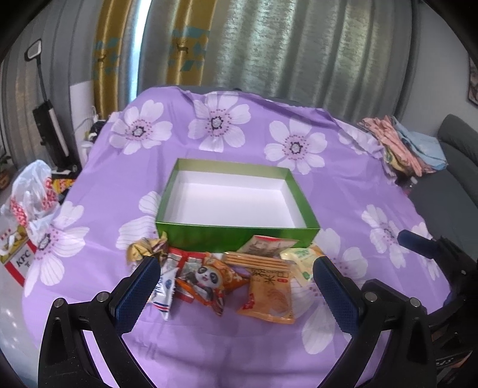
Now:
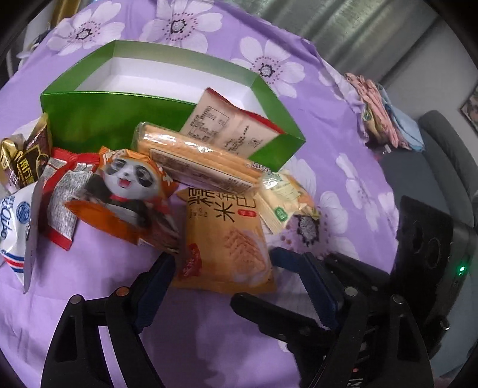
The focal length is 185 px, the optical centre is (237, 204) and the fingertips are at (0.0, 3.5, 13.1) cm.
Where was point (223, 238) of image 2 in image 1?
[267, 292]
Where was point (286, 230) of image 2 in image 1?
[313, 283]
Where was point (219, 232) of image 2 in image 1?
[265, 289]
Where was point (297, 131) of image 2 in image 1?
[315, 222]
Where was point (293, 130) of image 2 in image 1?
[312, 223]
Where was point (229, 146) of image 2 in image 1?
[271, 251]
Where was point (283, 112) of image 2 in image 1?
[307, 207]
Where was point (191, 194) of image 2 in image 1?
[253, 270]
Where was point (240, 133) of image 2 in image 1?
[276, 247]
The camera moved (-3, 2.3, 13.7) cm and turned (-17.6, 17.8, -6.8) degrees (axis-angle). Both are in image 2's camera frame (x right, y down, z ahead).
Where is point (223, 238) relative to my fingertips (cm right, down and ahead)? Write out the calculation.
In image 1: (267, 292)
Lens distortion: too large to triangulate
Depth ≈ 12.4 cm
Right of the camera = (x - centre x) * depth / focal length = (223 - 237) * 12.4 / 185 = -0.9 cm
Down from the camera = (y - centre y) * depth / focal length = (238 - 204) * 12.4 / 185 = 2.3 cm
Offset = (right, down, depth) - fingertips = (-0.9, 2.3, 12.4) - (0.0, 3.5, 13.1) = (-0.9, -1.2, -0.7) cm
Between the fingers? maybe
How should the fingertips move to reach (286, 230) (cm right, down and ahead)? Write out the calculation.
In image 1: (313, 283)
Lens distortion: too large to triangulate
Depth ≈ 19.5 cm
Right of the camera ≈ 5.4 cm
Down from the camera ≈ 2.9 cm
Offset = (right, down, depth) - fingertips = (5.4, 2.9, 19.5) - (0.0, 3.5, 13.1) = (5.4, -0.6, 6.4) cm
Between the fingers? no
